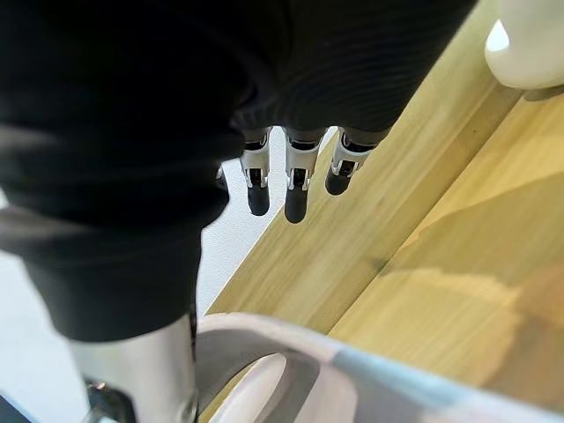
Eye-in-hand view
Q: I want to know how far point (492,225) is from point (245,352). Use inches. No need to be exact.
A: 5 inches
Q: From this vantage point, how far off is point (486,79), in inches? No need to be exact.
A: 7 inches
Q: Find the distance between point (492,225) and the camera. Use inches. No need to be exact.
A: 5 inches
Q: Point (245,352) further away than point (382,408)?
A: yes
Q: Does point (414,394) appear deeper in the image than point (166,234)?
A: yes
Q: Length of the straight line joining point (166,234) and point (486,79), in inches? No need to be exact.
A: 9 inches
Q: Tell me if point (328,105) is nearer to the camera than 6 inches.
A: yes
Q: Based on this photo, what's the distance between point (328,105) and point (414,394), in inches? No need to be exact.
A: 4 inches
